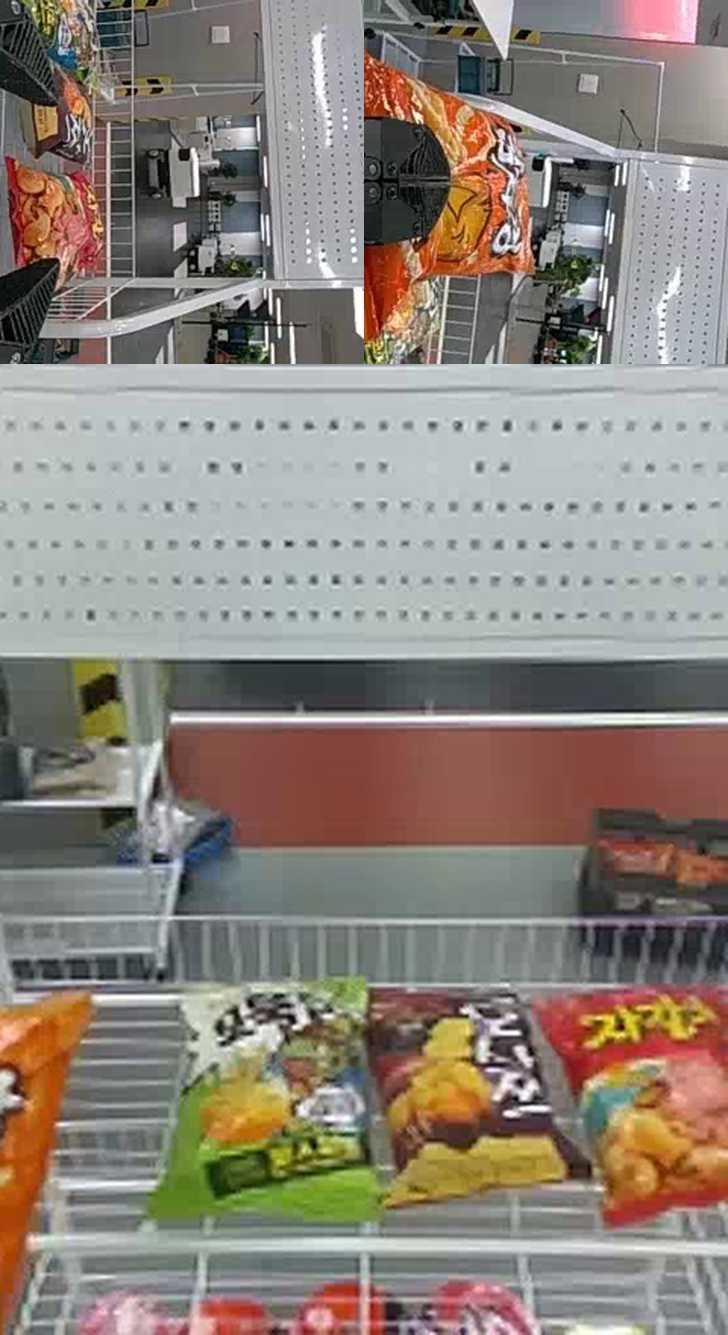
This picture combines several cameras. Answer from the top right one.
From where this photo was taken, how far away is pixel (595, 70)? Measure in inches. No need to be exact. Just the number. 87
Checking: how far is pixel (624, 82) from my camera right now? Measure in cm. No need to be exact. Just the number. 219
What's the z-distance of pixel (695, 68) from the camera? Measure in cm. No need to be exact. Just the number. 214
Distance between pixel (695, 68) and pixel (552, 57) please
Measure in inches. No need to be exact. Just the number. 38
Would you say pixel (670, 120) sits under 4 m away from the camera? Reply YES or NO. YES
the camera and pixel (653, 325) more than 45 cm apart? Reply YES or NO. YES
